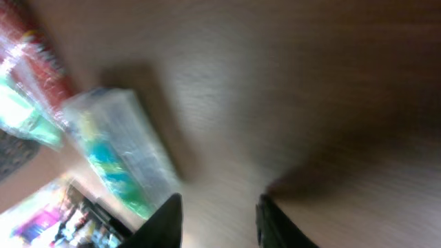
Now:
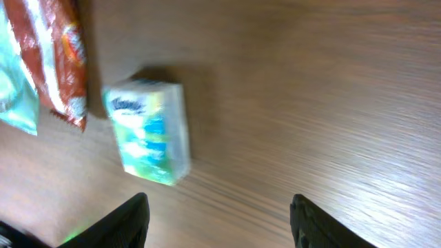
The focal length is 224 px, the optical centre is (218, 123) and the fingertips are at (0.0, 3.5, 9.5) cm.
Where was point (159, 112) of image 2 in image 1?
[96, 137]
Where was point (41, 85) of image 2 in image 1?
[41, 101]
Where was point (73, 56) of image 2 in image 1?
[48, 70]
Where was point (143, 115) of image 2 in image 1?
[85, 140]
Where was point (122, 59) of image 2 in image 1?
[87, 64]
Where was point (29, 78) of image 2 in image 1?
[33, 95]
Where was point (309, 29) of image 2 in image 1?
out of view
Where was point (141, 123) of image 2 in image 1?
[89, 150]
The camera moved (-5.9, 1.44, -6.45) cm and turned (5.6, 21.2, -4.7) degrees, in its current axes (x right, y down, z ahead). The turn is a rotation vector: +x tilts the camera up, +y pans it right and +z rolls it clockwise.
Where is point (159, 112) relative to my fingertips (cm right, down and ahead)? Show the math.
Match in image 1: (96, 137)
Lens distortion: small
With the camera's turn undone = (96, 137) rotated by (-5.6, -21.2, 4.7) degrees = (-52, 150)
Shift in x = -52 - 159 = -211 px
Pixels from centre = -52 - 218 = -270 px
Depth = (focal length * move right - pixels from centre * move ahead) / shift = (224 * (-5.9) - (-270) * (-6.45)) / (-211) = (-1321.6 - 1741.5) / (-211) = -3063.1 / (-211) = 14.5 cm
Right of the camera = (x - centre x) * depth / focal length = (159 - 218) * 14.5 / 224 = -3.8 cm
Down from the camera = (y - centre y) * depth / focal length = (112 - 123) * 14.5 / 224 = -0.7 cm
From the fingertips = (right, down, depth) - fingertips = (-3.8, -0.7, 14.5) - (0.0, 3.5, 9.5) = (-3.8, -4.2, 5.0) cm
If I closed now, would that point be between the fingertips? no
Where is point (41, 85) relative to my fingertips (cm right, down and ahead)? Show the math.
Match in image 1: (41, 101)
Lens distortion: small
With the camera's turn undone = (41, 101) rotated by (-5.6, -21.2, 4.7) degrees = (-155, 91)
Shift in x = -155 - 41 = -196 px
Pixels from centre = -155 - 218 = -373 px
Depth = (focal length * move right - pixels from centre * move ahead) / shift = (224 * (-5.9) - (-373) * (-6.45)) / (-196) = (-1321.6 - 2405.85) / (-196) = -3727.45 / (-196) = 19.0 cm
Right of the camera: about -15.2 cm
Down from the camera: about -3.3 cm
From the fingertips = (right, down, depth) - fingertips = (-15.2, -3.3, 19.0) - (0.0, 3.5, 9.5) = (-15.2, -6.8, 9.5) cm
If I closed now, would that point be between the fingertips? no
